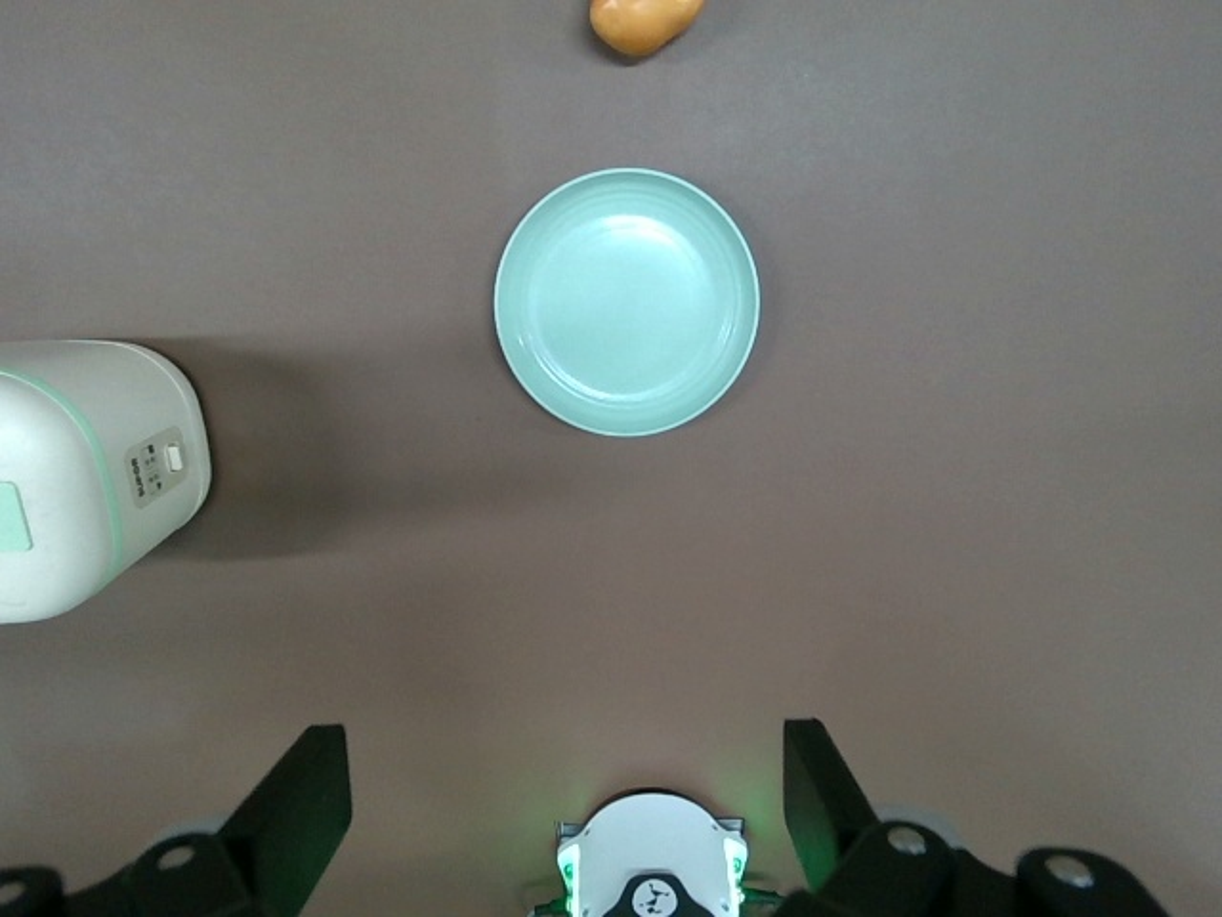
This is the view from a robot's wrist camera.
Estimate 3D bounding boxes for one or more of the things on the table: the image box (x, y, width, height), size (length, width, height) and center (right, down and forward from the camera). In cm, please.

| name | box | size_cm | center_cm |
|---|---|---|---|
| turquoise plate | [495, 168, 265, 268] | [19.4, 19.3, 1.6] | [1.3, -11.6, 56.5] |

